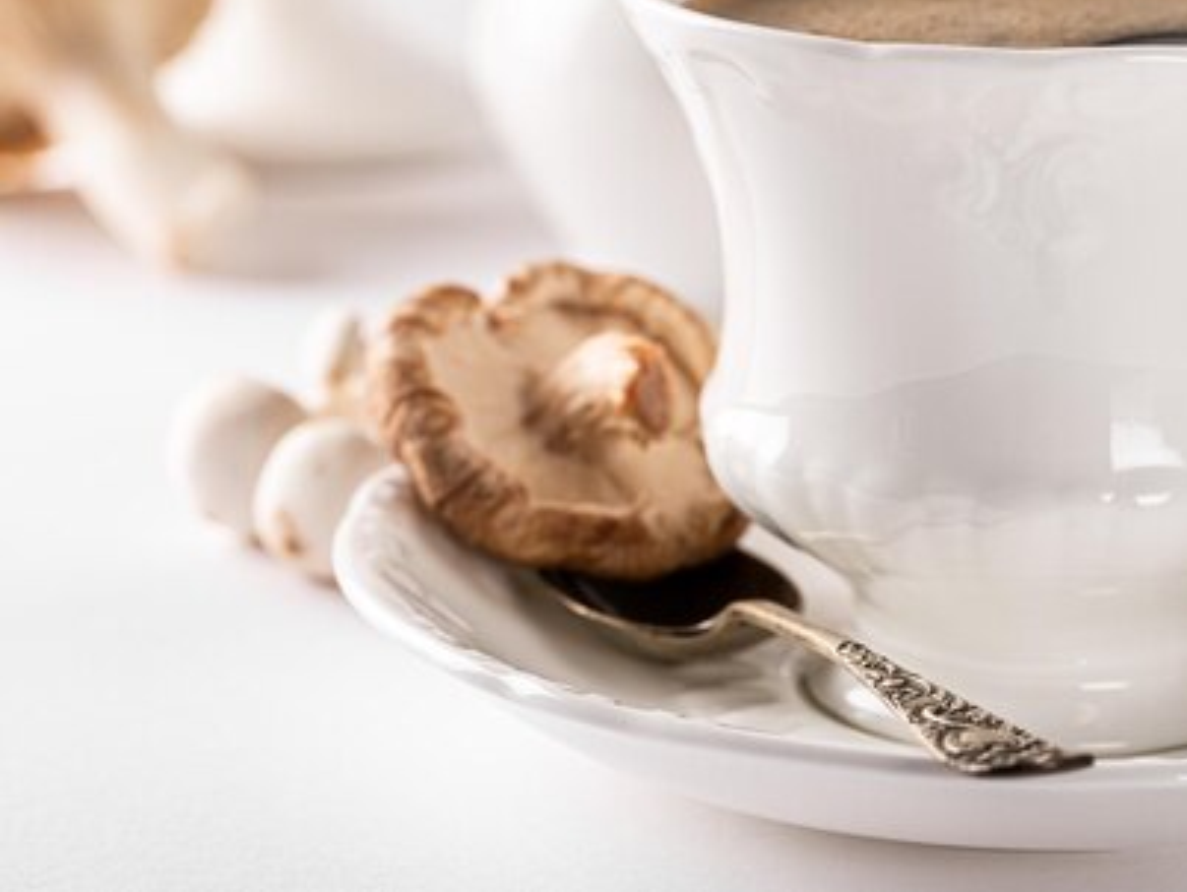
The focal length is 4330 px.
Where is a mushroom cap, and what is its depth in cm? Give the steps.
Pixel: (559, 420)
Endpoints: (388, 326), (742, 524)
Size in pixels = √((742 − 388)² + (524 − 326)²) = 406 px
True size ≈ 4.3 cm
Depth = focal length × true size ÷ size in pixels = 4330 × 4.3 ÷ 406 = 45.9 cm
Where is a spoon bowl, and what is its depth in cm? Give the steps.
Pixel: (677, 606)
Endpoints: (565, 606), (801, 604)
Size in pixels = √((801 − 565)² + (606 − 604)²) = 236 px
True size ≈ 2.5 cm
Depth = focal length × true size ÷ size in pixels = 4330 × 2.5 ÷ 236 = 45.9 cm
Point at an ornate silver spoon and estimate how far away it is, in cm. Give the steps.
Pixel: (772, 609)
Endpoints: (541, 574), (1085, 763)
Size in pixels = √((1085 − 541)² + (763 − 574)²) = 576 px
True size ≈ 6.0 cm
Depth = focal length × true size ÷ size in pixels = 4330 × 6.0 ÷ 576 = 45.1 cm
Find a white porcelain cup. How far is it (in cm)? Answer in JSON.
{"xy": [1070, 293], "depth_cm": 41.7}
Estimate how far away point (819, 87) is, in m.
0.410
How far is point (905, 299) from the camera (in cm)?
41.9
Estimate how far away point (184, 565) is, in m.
0.504
